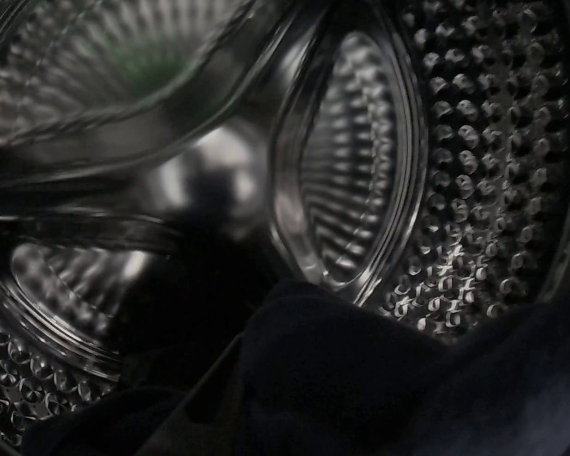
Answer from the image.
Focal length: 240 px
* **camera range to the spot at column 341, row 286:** 0.29 meters
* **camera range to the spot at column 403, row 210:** 0.28 meters
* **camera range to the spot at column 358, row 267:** 0.30 meters
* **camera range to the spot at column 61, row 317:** 0.17 meters
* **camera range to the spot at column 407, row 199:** 0.27 meters
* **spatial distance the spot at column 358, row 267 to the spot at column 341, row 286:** 0.03 meters
